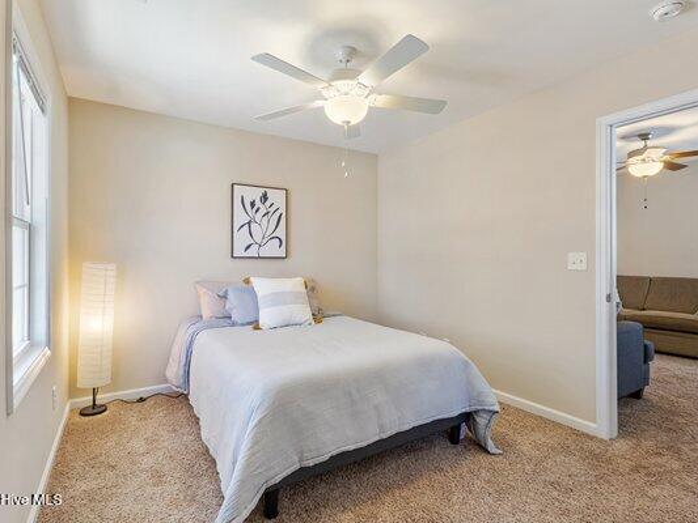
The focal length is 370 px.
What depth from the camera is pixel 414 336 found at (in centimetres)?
251

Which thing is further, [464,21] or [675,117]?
[675,117]

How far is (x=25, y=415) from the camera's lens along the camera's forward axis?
1505 mm

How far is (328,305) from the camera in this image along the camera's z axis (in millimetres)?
4050

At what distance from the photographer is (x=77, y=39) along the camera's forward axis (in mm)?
2087

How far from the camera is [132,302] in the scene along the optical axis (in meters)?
3.02

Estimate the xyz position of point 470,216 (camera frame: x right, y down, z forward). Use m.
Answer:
(1.08, -0.40, 3.34)

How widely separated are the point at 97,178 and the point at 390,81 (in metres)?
2.38

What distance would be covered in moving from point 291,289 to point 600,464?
91.4 inches

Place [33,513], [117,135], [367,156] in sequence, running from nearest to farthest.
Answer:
[33,513] → [117,135] → [367,156]

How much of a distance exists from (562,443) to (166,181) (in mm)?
3533

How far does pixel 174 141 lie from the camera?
10.5 feet

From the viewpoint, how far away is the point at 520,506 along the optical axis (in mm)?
1766

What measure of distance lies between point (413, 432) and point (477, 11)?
2.25m

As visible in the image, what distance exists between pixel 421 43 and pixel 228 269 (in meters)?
2.54

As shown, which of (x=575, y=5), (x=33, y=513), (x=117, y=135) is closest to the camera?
(x=33, y=513)

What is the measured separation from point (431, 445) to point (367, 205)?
2711mm

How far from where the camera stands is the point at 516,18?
77.9 inches

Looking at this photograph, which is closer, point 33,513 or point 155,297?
point 33,513

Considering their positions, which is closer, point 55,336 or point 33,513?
point 33,513

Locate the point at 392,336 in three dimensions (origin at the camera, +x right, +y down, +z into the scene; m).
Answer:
(0.29, 0.51, 2.53)

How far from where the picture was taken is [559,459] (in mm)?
2181

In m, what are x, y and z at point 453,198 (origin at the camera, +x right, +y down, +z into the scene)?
(0.97, -0.59, 3.49)
